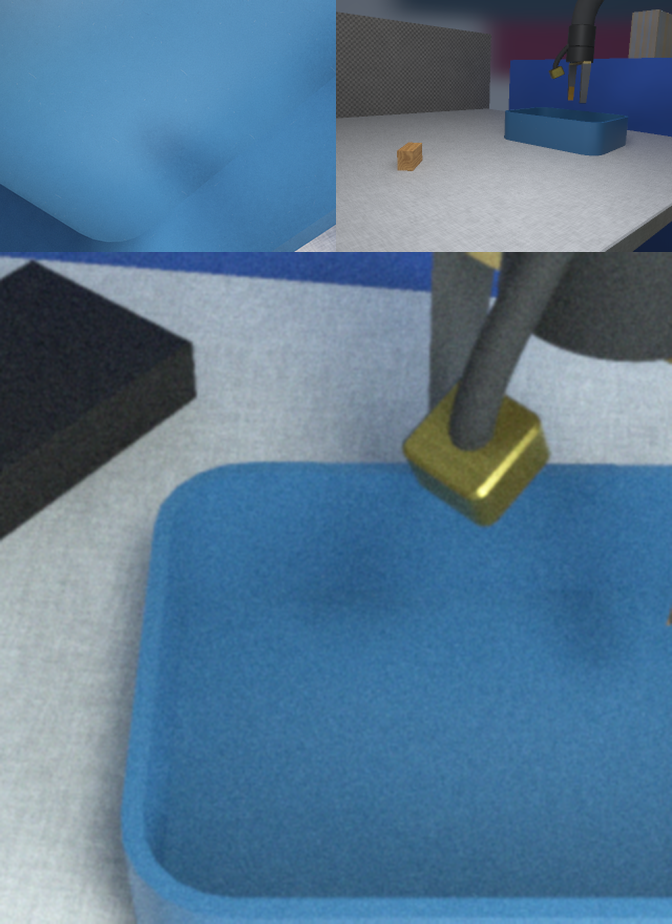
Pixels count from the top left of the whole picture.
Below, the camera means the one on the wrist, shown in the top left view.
**hey which is further back, the surface at column 264, row 74 or the surface at column 157, row 227
(1) the surface at column 157, row 227 (2) the surface at column 264, row 74**
(1) the surface at column 157, row 227

**What is the depth value of the bin at column 168, row 122?
(1) 19 cm (2) 9 cm**
(1) 19 cm

**Give the 3D distance separating the bin at column 168, row 122 and the surface at column 75, row 25.
(1) 7 cm (2) 13 cm**
(1) 7 cm

**Are the camera and the surface at column 50, row 148 separated by more than 8 cm?
(1) Yes (2) No**
(1) Yes

**Tell me the distance between the camera and the surface at column 263, row 61.
(1) 17 cm (2) 9 cm**
(1) 17 cm

**How far does the camera sit from the surface at column 240, row 186?
(1) 10 cm (2) 18 cm (3) 31 cm**
(2) 18 cm

**For this image, determine the depth of the surface at column 79, row 87.
(1) 18 cm (2) 25 cm**
(1) 18 cm

**camera to the surface at column 75, row 25 distance pls
(1) 10 cm (2) 16 cm**
(2) 16 cm

